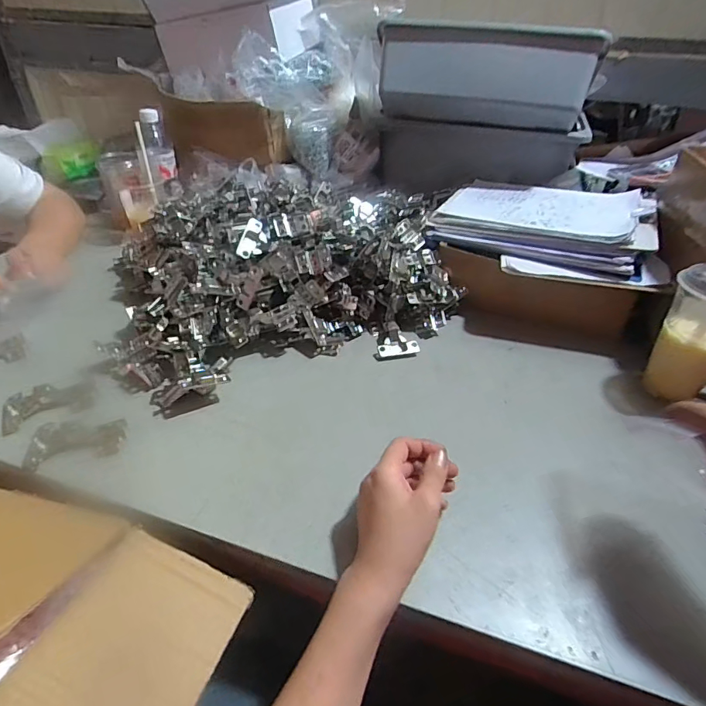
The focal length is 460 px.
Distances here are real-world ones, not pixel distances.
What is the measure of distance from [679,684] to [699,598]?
0.266ft

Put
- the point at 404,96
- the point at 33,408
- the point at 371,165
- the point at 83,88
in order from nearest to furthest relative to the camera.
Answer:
the point at 33,408 → the point at 404,96 → the point at 371,165 → the point at 83,88

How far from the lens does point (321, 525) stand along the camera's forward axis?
0.431 meters

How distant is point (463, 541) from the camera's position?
1.397 feet

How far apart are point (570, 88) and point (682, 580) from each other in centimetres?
72.1

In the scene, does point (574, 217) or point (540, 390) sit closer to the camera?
point (540, 390)

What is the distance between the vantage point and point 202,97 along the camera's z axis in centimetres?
92.7

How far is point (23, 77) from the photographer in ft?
4.277

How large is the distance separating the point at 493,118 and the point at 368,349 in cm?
51.4

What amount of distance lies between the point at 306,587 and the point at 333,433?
0.627ft

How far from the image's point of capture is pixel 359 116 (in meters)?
0.906

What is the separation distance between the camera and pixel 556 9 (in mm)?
872

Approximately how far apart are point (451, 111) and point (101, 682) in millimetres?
940

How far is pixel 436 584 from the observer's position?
0.386m

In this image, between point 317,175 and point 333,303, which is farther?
point 317,175

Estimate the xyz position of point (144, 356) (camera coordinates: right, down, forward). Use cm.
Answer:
(-26.9, 0.4, 59.0)

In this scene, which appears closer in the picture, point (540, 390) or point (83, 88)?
point (540, 390)

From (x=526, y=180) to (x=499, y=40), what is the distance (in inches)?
9.28

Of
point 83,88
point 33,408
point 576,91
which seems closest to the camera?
point 33,408

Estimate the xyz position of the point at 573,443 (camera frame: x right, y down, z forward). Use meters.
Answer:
(0.248, 0.103, 0.516)

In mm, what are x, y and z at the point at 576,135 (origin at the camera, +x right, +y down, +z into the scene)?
(391, -381, 802)

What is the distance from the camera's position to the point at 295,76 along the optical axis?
909 mm

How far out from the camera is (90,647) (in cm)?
33.3
